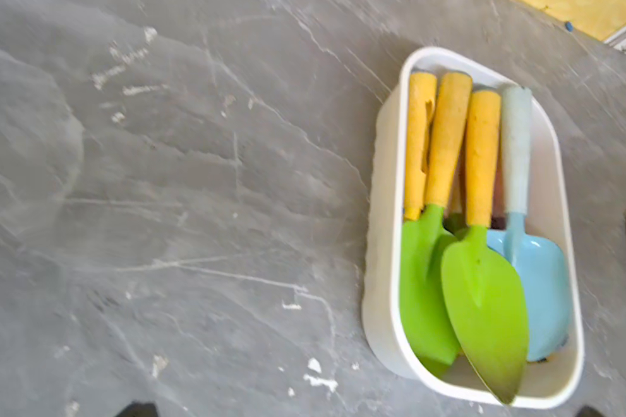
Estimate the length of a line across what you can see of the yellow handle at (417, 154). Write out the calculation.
Actual span ≈ 10.6 cm
Edge pixels: (414, 219), (423, 72)
Span in the image = √((423 − 414)² + (219 − 72)²) = 147 px
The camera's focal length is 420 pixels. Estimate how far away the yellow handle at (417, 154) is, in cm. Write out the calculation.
Distance from the camera = focal length × actual span / span in the image = 420 × 10.6 / 147 = 30.3 cm
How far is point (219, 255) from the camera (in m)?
0.28
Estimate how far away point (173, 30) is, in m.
0.32
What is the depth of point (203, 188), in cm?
28.7
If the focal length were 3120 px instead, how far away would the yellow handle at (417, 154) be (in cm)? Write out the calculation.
Distance from the camera = focal length × actual span / span in the image = 3120 × 10.6 / 147 = 225.0 cm
